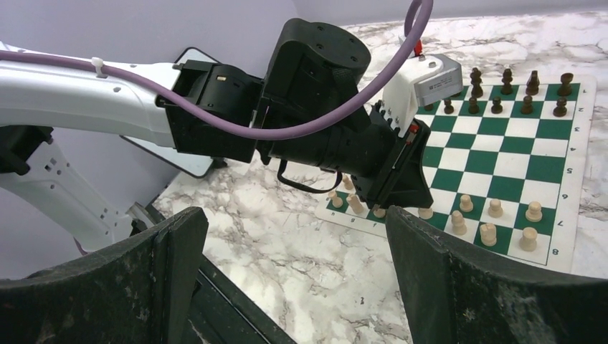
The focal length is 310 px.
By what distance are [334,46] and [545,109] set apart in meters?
0.396

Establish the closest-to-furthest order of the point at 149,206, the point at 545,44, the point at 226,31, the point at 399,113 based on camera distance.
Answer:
the point at 399,113 < the point at 545,44 < the point at 149,206 < the point at 226,31

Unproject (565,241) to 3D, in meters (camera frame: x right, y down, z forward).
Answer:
(0.289, 0.075, 0.342)

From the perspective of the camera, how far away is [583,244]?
0.333 metres

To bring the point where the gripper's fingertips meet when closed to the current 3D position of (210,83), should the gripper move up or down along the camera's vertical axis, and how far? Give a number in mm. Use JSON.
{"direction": "up", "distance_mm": 96}

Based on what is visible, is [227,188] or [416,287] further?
[227,188]

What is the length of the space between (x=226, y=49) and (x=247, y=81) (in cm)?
64.8

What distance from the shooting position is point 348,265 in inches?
17.36

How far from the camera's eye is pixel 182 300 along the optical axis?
0.396 ft

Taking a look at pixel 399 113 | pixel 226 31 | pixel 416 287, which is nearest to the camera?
pixel 416 287

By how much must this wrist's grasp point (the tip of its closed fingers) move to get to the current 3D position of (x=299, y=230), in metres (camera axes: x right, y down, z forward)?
(-0.005, 0.075, 0.369)

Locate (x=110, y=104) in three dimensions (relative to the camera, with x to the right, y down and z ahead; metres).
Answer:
(-0.159, -0.056, 0.251)

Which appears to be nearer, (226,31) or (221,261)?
(221,261)

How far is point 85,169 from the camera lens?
70.3cm

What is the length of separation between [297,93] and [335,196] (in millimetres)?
273

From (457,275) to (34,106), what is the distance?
1.086 ft

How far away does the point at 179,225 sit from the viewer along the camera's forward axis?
11.9 centimetres

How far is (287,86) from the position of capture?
237 millimetres

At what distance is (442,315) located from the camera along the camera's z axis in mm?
87

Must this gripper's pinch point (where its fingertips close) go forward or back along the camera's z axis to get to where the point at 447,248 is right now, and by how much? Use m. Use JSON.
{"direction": "back", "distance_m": 0.059}

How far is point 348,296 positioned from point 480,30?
57.6 centimetres

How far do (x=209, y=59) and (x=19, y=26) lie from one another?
0.355 meters

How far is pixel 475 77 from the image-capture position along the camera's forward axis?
492 millimetres

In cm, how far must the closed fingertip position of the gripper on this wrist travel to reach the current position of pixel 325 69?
11.8

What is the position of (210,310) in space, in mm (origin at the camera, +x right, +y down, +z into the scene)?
(-154, 221, 499)

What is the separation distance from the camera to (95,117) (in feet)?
0.857

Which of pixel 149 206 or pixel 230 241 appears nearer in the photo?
pixel 230 241
